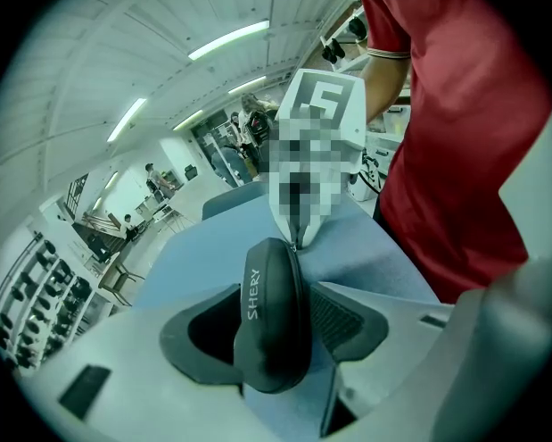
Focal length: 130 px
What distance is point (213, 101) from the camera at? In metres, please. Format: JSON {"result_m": 3.30}
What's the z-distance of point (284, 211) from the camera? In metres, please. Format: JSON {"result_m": 0.16}
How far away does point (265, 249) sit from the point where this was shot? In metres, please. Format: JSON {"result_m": 0.12}
